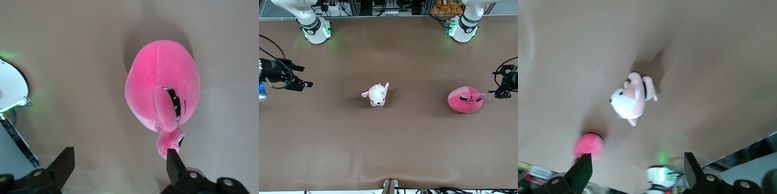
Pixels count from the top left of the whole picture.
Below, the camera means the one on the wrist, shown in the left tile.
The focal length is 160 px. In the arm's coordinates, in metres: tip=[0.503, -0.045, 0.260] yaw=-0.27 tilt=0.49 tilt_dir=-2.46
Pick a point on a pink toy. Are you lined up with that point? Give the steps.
Pink toy: pixel (162, 92)
Where the gripper would land: (144, 106)
Offset right in the picture ≈ 0.029 m
Offset up in the picture ≈ 0.043 m
Picture right, in the arm's axes = (cos(yaw), sin(yaw)) = (cos(-0.27), sin(-0.27)) = (0.964, -0.267)
Picture up, in the arm's axes = (-sin(yaw), cos(yaw)) = (0.267, 0.964)
Move = offset right × picture right + offset up × picture up = 0.029 × (0.964, -0.267) + 0.043 × (0.267, 0.964) = (0.039, 0.034) m
New position = tip + move = (0.503, -0.045) + (0.039, 0.034) = (0.542, -0.011) m
Length of the move = √(0.039² + 0.034²) = 0.052 m
Lined up (within 0.02 m)? 0.052 ≥ 0.02, so no
